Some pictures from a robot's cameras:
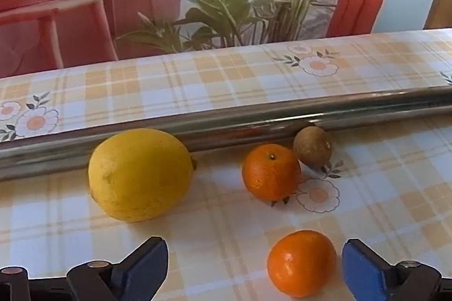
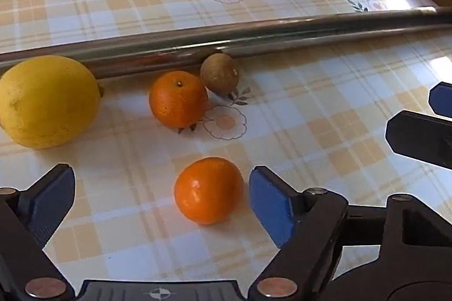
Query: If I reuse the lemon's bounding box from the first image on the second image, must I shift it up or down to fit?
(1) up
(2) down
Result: 1
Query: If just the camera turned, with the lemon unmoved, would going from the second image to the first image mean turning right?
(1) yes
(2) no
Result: 2
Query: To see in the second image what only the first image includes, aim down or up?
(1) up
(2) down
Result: 1
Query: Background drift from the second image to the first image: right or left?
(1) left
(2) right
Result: 2
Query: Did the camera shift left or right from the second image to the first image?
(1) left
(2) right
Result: 1
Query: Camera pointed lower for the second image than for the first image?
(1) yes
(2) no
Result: 1
